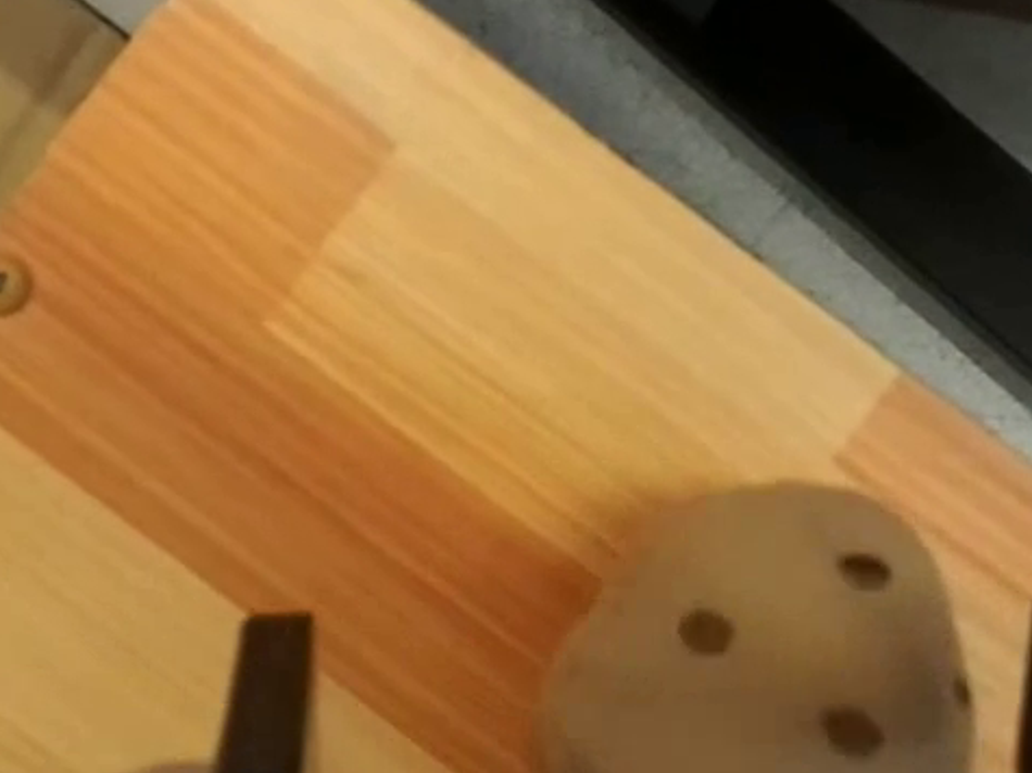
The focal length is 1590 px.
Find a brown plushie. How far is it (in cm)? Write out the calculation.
Position in the image: (776, 698)
Edge pixels: (536, 747), (972, 698)
Size in pixels = √((972 - 536)² + (747 - 698)²) = 439 px
Real size ≈ 5.5 cm
Depth = focal length · real size / size in pixels = 1590 · 5.5 / 439 = 19.9 cm
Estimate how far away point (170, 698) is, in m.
0.209
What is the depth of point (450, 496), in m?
0.211
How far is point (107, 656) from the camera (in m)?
0.209
